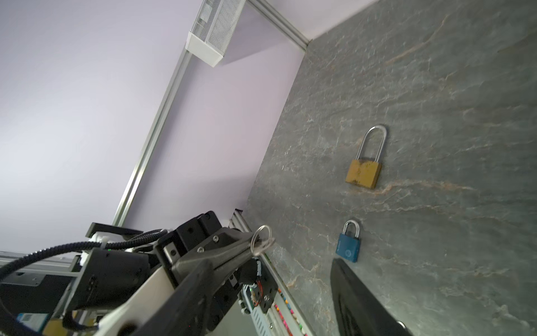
### How far do I need to slide sideways to line up with the smaller blue padlock at x=348, y=248?
right 13.3 centimeters

### Distance from the end of the fingers to the brass padlock at x=364, y=174, please.
29.8 centimeters

### Along the approach direction, how far is the smaller blue padlock at x=348, y=248 past the fingertips?
16.1 centimeters

